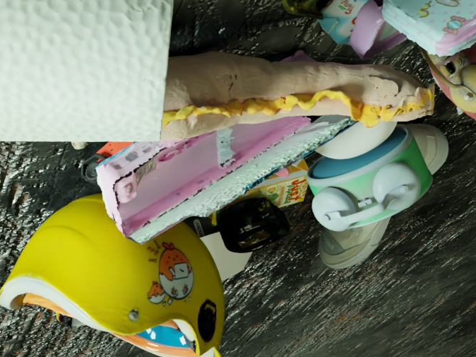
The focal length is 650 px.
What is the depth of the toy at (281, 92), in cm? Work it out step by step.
Edge pixels: (164, 110), (432, 87)
Actual size ≈ 20.6 cm
Size in the image = √((432 - 164)² + (110 - 87)²) = 269 px
Depth = focal length · actual size / size in the image = 650 · 20.6 / 269 = 49.8 cm
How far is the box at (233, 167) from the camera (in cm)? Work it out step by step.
Edge pixels: (111, 217), (348, 117)
Actual size ≈ 22.7 cm
Size in the image = √((348 - 111)² + (217 - 117)²) = 257 px
Depth = focal length · actual size / size in the image = 650 · 22.7 / 257 = 57.4 cm
